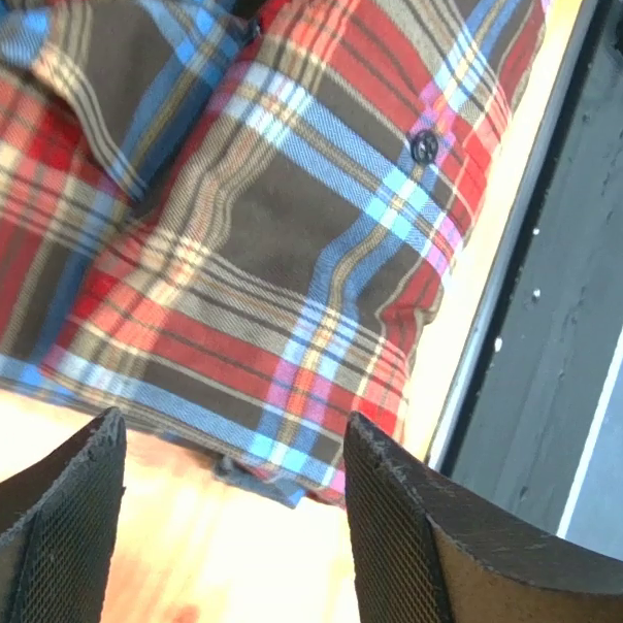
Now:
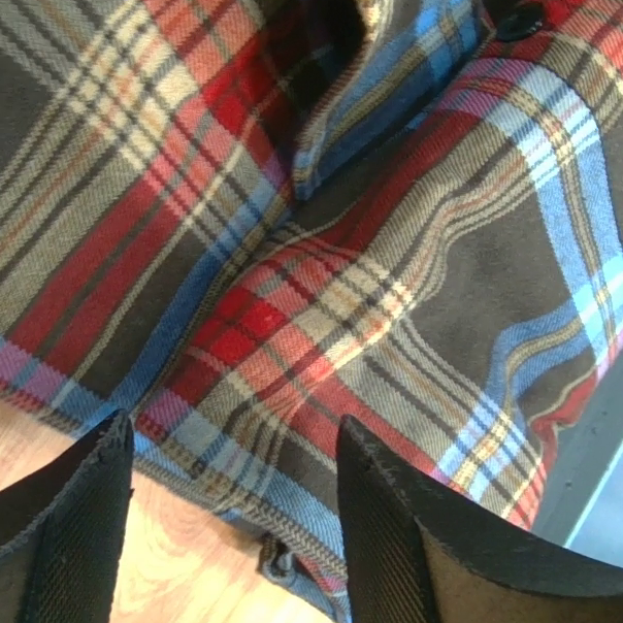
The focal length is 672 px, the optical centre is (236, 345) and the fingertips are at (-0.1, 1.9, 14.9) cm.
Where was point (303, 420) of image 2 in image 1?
[159, 345]
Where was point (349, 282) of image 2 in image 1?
[152, 247]
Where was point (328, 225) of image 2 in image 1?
[150, 212]
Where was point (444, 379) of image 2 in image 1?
[268, 295]
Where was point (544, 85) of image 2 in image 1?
[259, 74]
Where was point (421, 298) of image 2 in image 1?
[211, 244]
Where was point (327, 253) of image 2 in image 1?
[140, 231]
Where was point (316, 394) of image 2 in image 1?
[164, 326]
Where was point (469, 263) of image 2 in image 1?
[260, 209]
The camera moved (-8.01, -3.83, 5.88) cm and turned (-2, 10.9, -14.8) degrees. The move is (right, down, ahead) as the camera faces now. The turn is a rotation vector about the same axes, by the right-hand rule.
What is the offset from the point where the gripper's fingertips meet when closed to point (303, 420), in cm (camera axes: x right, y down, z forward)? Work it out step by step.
Same point in image 1: (159, 345)
Lens distortion: small
Without the rotation = (159, 345) rotated by (2, -10.9, 14.8) degrees = (32, 284)
Shift in x = 32 − 303 = -271 px
Pixels from centre = 32 − 236 = -204 px
Depth = (focal length × move right − pixels from centre × move ahead) ÷ shift = (672 × (-8.01) − (-204) × 5.88) ÷ (-271) = (-5382.72 − (-1199.52)) ÷ (-271) = -4183.2 ÷ (-271) = 15.4 cm
Right of the camera = (x − centre x) × depth ÷ focal length = (303 − 236) × 15.4 ÷ 672 = 1.5 cm
Down from the camera = (y − centre y) × depth ÷ focal length = (420 − 345) × 15.4 ÷ 672 = 1.7 cm
Offset = (right, down, depth) − fingertips = (1.5, 1.7, 15.4) − (-0.1, 1.9, 14.9) = (1.6, -0.2, 0.5) cm
Between the fingers? yes
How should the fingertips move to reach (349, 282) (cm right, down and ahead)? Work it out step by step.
Same point in image 1: (152, 247)
Lens distortion: small
Without the rotation = (152, 247) rotated by (2, -10.9, 14.8) degrees = (51, 183)
Shift in x = 51 − 349 = -298 px
Pixels from centre = 51 − 236 = -185 px
Depth = (focal length × move right − pixels from centre × move ahead) ÷ shift = (672 × (-8.01) − (-185) × 5.88) ÷ (-298) = (-5382.72 − (-1087.8)) ÷ (-298) = -4294.92 ÷ (-298) = 14.4 cm
Right of the camera = (x − centre x) × depth ÷ focal length = (349 − 236) × 14.4 ÷ 672 = 2.4 cm
Down from the camera = (y − centre y) × depth ÷ focal length = (282 − 345) × 14.4 ÷ 672 = -1.4 cm
Offset = (right, down, depth) − fingertips = (2.4, -1.4, 14.4) − (-0.1, 1.9, 14.9) = (2.5, -3.3, -0.5) cm
Between the fingers? no
